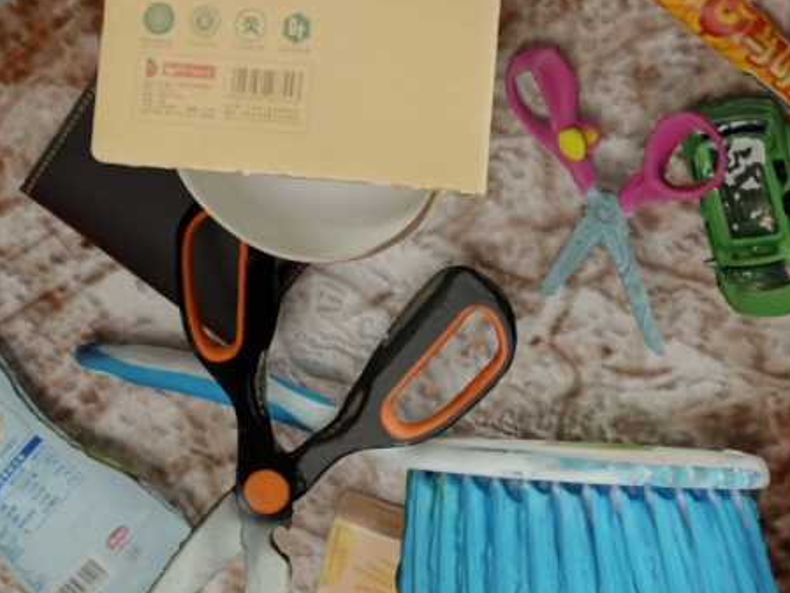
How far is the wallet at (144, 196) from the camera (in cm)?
69.1
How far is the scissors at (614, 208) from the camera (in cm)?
61.9
